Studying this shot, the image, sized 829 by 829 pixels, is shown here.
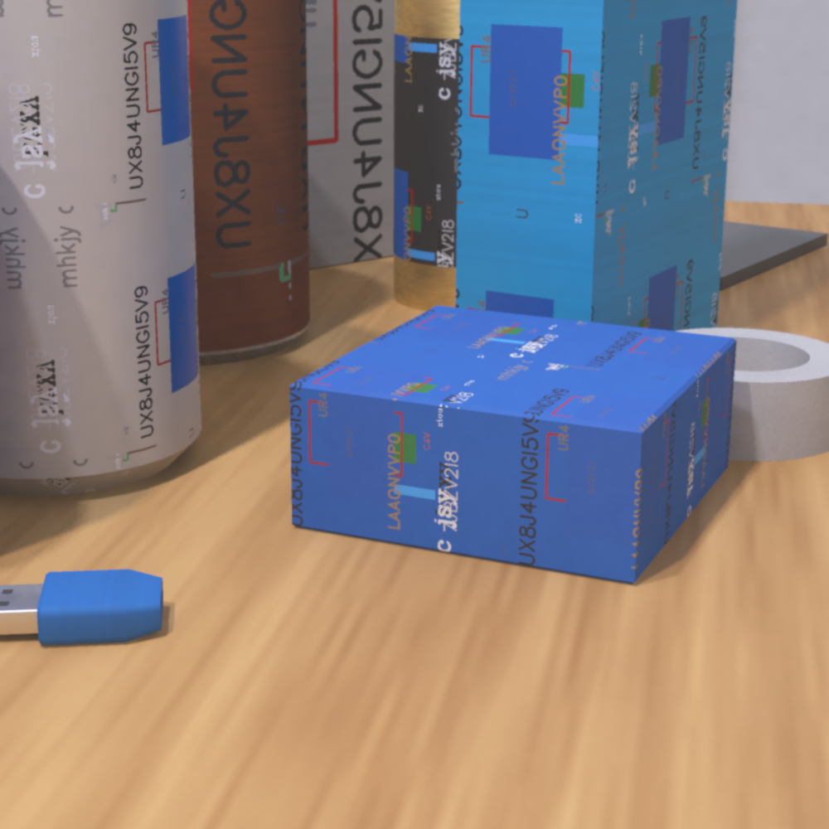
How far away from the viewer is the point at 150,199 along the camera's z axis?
34.6cm

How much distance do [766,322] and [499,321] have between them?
157mm

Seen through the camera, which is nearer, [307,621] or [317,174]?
[307,621]

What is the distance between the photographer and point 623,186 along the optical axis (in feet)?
1.355

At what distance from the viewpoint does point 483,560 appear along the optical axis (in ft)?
1.064

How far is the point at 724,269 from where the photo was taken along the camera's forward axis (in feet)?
1.843

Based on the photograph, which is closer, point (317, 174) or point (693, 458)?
point (693, 458)

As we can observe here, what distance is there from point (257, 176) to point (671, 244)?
0.373 feet

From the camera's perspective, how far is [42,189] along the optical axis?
1.092 feet

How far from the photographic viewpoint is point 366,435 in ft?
1.074

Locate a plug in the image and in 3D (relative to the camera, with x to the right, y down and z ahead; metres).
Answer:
(84, 607), at (-0.057, 0.033, 0.284)

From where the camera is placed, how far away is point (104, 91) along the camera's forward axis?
333 mm

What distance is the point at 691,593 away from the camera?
310 mm

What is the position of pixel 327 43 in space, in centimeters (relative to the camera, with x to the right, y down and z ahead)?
(-2.9, -12.6, 56.1)

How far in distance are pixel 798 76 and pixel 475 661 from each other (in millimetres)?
1663

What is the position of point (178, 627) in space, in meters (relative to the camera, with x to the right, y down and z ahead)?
(-0.042, 0.038, 0.294)

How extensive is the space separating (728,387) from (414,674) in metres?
0.124
